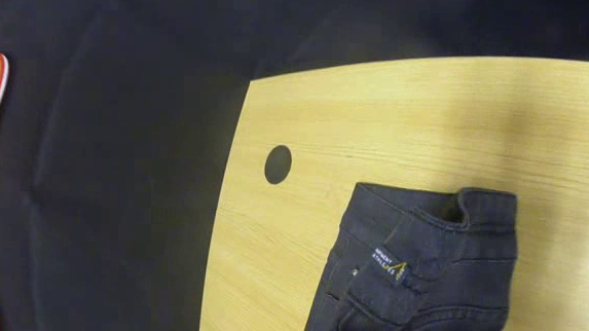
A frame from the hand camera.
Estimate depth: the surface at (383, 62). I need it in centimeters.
35.8 centimeters
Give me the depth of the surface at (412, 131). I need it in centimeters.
30.6 centimeters
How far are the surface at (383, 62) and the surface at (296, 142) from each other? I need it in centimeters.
16.1 centimeters
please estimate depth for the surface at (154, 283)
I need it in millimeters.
485 millimeters
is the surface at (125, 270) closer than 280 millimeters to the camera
no
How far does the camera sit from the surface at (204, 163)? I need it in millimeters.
520 millimeters
